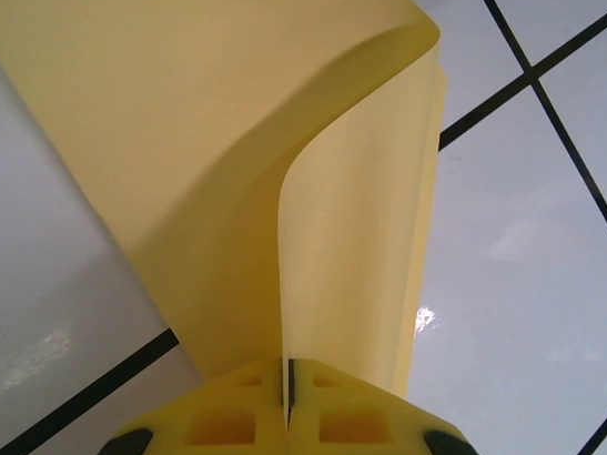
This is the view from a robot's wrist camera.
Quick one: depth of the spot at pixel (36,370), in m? about 0.084 m
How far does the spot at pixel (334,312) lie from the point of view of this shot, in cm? about 10.4 cm
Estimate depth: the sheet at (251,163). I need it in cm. about 10.0 cm
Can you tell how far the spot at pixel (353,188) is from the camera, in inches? about 4.2 in
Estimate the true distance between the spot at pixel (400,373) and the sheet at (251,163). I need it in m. about 0.064 m
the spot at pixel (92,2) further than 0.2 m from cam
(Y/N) N
